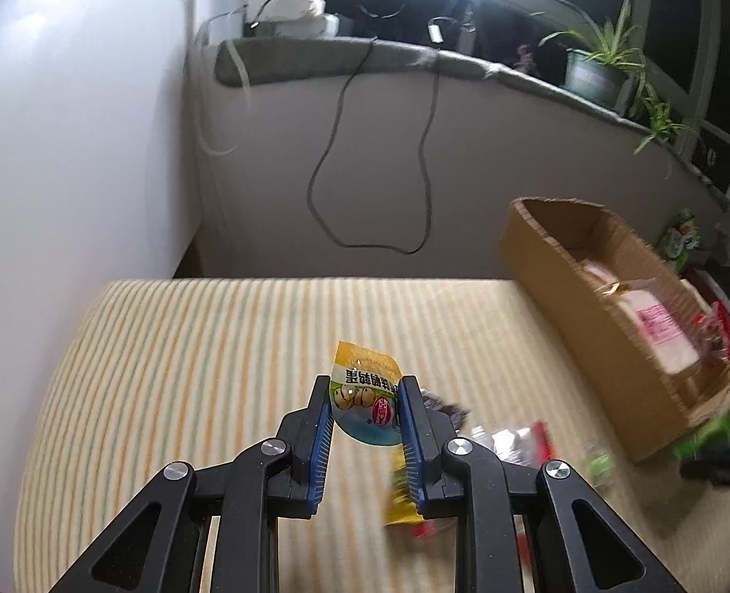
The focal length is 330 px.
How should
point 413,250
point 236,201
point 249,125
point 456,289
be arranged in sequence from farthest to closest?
point 413,250, point 236,201, point 249,125, point 456,289

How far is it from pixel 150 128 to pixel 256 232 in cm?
28.1

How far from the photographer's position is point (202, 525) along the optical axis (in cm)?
6.0

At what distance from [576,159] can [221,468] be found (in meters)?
0.709

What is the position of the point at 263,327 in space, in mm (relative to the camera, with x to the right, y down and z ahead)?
(-70, 21, 215)

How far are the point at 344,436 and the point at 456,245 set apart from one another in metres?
0.529

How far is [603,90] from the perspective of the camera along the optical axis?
43.6cm

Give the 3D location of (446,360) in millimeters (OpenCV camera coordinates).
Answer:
(55, 43, 211)

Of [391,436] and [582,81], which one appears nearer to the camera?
[391,436]

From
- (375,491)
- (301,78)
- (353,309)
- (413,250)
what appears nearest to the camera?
(375,491)

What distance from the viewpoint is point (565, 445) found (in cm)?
16.7

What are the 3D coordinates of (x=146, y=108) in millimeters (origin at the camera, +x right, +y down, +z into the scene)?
(-268, -232, 281)

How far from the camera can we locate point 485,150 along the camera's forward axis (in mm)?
495

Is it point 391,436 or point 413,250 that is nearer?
point 391,436

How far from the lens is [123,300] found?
212 millimetres

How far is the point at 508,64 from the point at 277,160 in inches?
43.07

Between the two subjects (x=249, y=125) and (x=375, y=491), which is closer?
(x=375, y=491)

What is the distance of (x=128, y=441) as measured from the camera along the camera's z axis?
0.454 feet

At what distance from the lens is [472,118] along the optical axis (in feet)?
1.494

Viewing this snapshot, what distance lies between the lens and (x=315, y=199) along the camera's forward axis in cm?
52.3

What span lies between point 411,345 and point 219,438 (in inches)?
5.38

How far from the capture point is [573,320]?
0.217 meters

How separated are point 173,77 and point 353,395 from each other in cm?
48.5
